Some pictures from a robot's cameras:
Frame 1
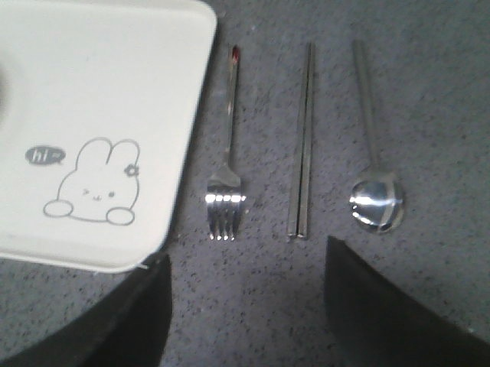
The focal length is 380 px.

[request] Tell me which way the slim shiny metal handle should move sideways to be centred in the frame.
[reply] Left
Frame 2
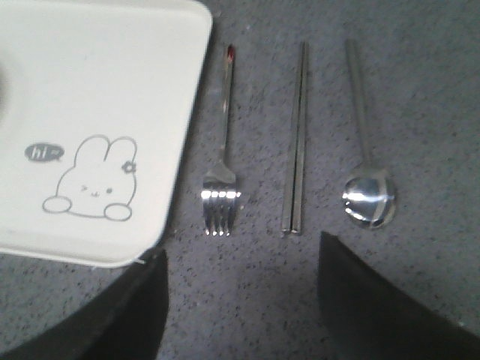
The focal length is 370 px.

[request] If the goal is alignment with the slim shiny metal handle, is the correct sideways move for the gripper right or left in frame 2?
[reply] Right
